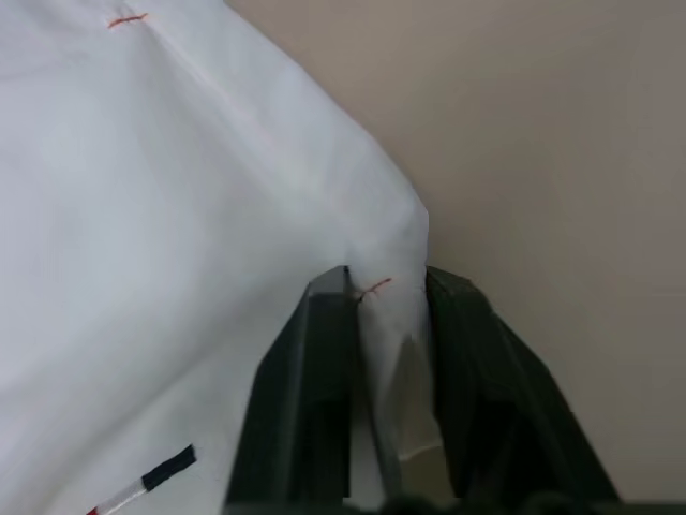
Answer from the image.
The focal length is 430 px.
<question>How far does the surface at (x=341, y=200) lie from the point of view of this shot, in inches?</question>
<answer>3.8</answer>
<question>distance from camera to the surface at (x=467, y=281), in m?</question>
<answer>0.080</answer>
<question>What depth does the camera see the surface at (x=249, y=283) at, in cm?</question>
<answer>9.6</answer>
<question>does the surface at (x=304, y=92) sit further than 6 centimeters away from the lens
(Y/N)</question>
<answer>Y.</answer>
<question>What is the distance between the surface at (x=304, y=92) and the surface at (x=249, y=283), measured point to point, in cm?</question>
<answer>4.8</answer>
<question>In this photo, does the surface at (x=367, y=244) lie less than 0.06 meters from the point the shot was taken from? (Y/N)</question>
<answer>N.</answer>
